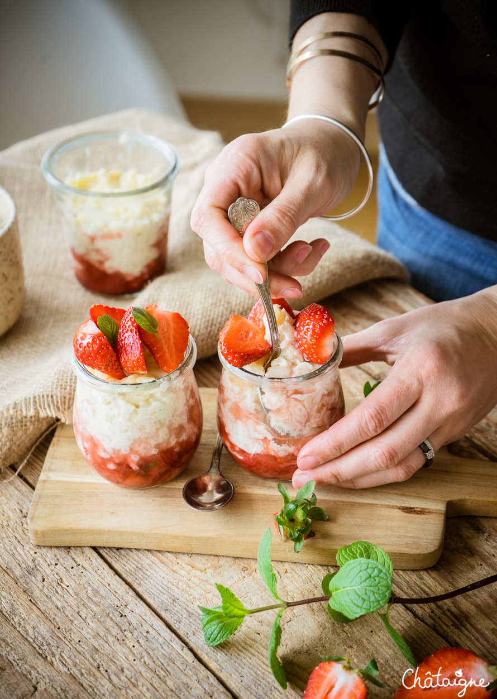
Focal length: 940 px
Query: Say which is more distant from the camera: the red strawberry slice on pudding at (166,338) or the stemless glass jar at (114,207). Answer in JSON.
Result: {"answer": "stemless glass jar"}
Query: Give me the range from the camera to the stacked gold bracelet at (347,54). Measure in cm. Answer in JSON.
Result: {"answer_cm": 57.4}
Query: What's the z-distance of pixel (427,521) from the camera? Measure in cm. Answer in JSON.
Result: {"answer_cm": 51.0}
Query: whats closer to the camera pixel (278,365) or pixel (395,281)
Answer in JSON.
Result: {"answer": "pixel (278,365)"}
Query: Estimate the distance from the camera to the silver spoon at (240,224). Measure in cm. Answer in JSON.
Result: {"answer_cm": 49.2}
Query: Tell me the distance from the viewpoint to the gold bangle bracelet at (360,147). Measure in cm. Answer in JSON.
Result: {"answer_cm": 55.7}
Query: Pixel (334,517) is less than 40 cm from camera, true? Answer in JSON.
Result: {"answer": false}
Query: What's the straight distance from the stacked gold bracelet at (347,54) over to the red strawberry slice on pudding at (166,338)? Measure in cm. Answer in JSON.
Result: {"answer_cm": 22.0}
